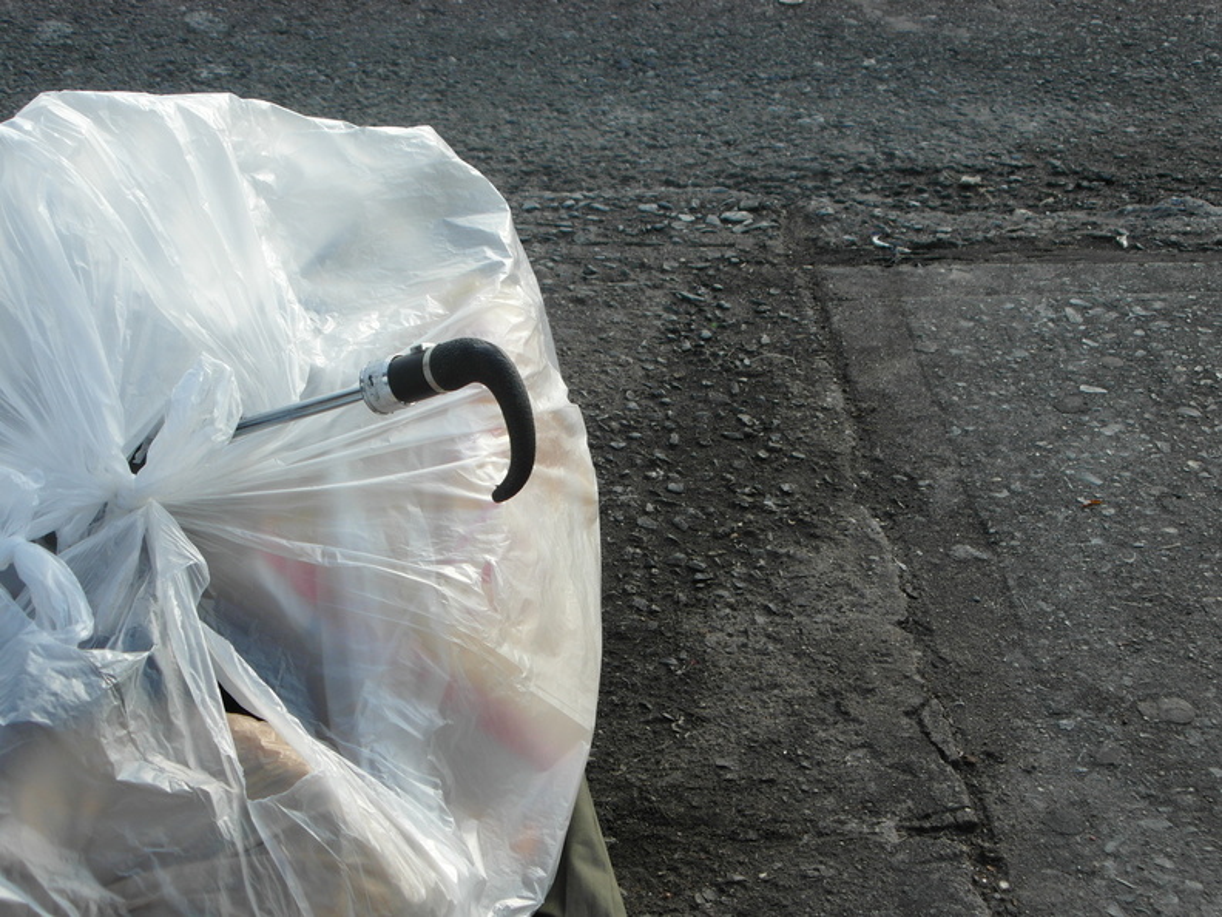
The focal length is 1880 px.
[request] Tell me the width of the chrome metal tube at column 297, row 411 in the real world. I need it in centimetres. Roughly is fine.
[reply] 1 cm
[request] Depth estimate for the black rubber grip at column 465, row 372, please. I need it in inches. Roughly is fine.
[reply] 44 in
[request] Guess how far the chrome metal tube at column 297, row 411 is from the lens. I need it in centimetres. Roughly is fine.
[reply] 121 cm
